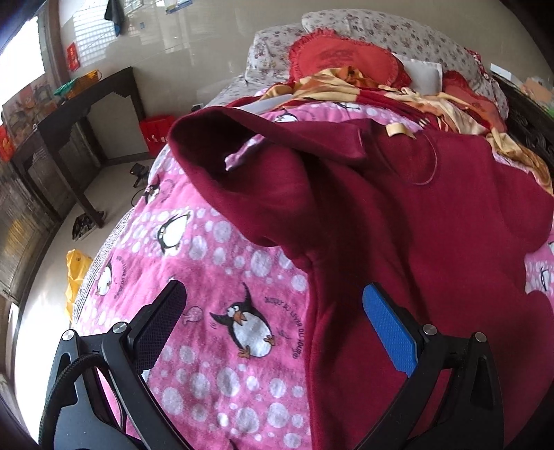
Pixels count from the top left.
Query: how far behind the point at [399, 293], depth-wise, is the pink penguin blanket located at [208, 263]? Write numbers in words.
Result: four centimetres
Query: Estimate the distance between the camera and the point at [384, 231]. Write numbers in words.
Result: seventeen centimetres
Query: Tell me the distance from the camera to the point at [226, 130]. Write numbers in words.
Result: twenty-one centimetres
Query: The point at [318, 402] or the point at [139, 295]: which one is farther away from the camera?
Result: the point at [139, 295]
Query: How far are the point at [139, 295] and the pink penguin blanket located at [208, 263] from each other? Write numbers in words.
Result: eight centimetres
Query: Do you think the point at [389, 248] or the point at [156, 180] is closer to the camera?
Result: the point at [389, 248]
